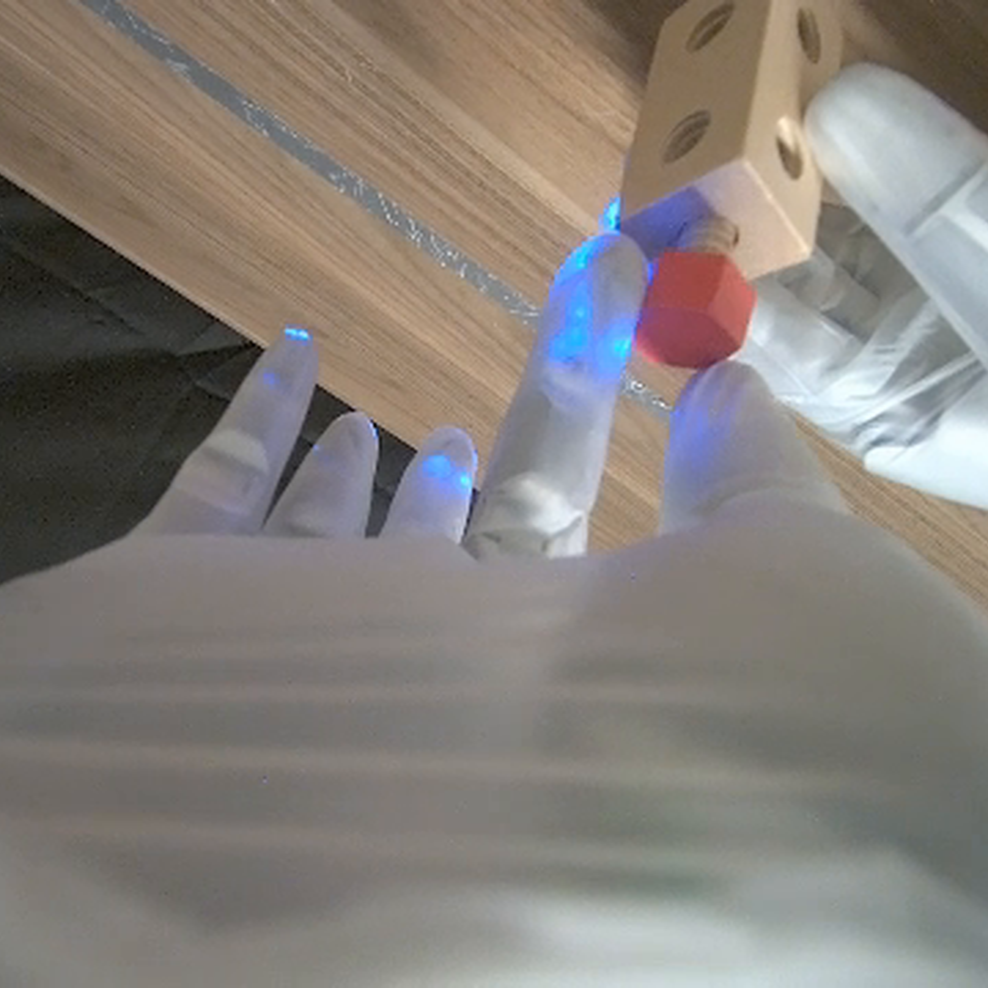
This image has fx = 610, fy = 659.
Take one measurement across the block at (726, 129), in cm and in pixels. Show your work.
Real size ≈ 4.0 cm
Edge pixels: (637, 117), (803, 141)
Size in pixels = sqrt((803 - 637)^2 + (141 - 117)^2) = 168 px
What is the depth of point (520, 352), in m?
0.426
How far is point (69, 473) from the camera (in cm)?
52.2
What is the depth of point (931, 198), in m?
0.118
